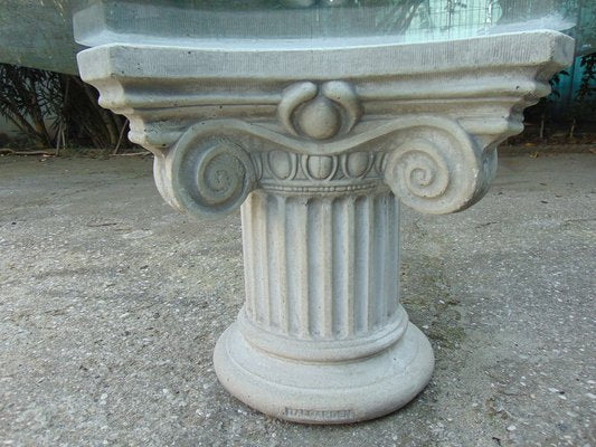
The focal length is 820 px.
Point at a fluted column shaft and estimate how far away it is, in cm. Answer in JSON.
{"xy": [321, 273], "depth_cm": 154.9}
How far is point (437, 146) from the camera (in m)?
1.411
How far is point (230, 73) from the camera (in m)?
1.368
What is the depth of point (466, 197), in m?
1.407
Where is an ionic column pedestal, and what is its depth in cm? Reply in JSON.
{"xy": [323, 184], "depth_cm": 148.4}
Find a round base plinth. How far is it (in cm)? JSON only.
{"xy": [325, 379], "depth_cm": 155.7}
